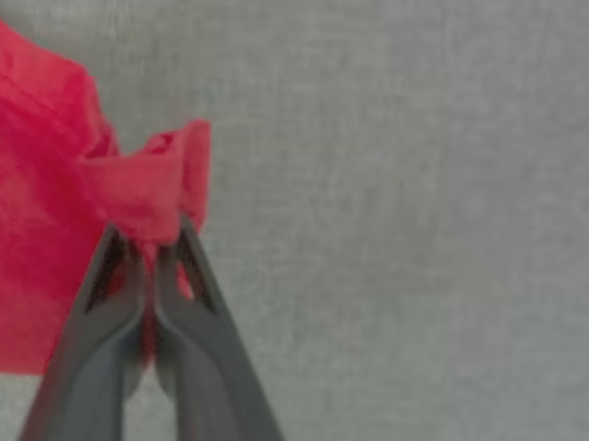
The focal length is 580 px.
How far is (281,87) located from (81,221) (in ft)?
0.23

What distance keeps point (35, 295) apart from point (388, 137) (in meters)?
0.12

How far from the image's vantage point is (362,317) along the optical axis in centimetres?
19.8

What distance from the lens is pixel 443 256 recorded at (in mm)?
204

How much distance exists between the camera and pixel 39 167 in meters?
0.15

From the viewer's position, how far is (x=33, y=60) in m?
0.14

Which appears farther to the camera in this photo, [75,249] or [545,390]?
[545,390]

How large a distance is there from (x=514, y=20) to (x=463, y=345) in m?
0.11

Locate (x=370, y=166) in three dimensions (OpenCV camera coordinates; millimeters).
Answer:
(22, -17, 187)

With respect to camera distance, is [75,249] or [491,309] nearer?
[75,249]

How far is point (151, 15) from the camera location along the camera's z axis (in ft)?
0.50

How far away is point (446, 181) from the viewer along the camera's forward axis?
0.20 metres

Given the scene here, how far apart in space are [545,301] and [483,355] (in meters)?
0.03

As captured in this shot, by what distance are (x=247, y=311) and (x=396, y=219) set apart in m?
0.06

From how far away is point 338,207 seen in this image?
18.6cm

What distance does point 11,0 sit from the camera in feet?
0.46

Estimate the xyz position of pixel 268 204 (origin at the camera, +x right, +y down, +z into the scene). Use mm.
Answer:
(-8, -5, 178)

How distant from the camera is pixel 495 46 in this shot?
19.4 centimetres

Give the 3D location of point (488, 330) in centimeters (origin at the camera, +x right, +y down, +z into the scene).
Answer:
(6.3, 3.6, 21.7)

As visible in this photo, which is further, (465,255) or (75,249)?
(465,255)

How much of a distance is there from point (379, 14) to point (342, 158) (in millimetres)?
43
